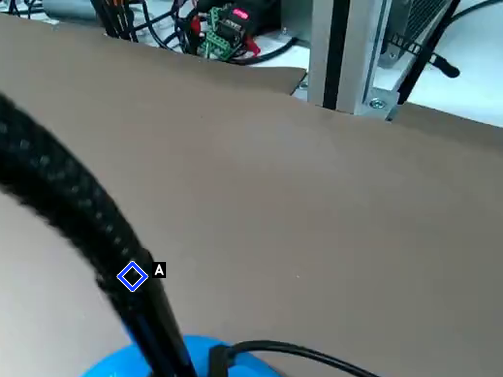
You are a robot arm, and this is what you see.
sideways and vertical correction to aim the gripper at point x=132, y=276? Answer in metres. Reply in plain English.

Before approaching point x=132, y=276, the arm must first move 0.006 meters left and 0.057 meters up.

